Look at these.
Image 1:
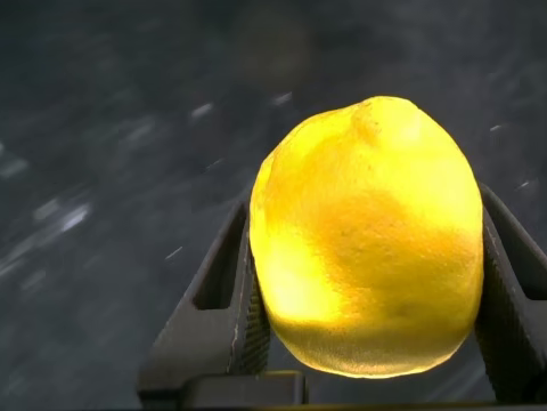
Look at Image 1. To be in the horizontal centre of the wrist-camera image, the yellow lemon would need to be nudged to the left.
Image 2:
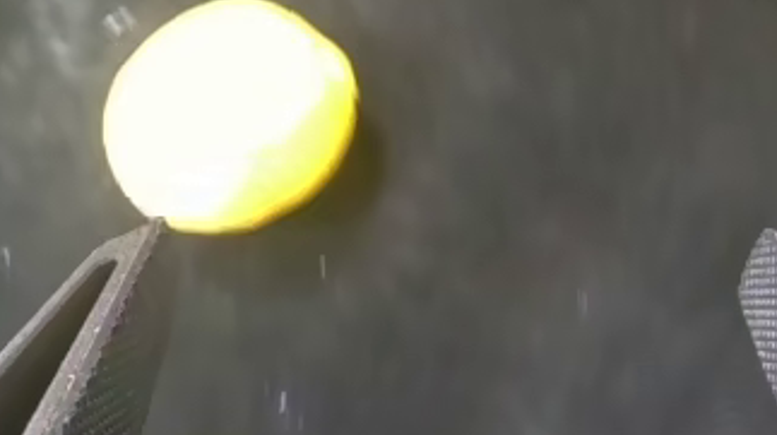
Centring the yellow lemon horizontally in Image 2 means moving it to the right.
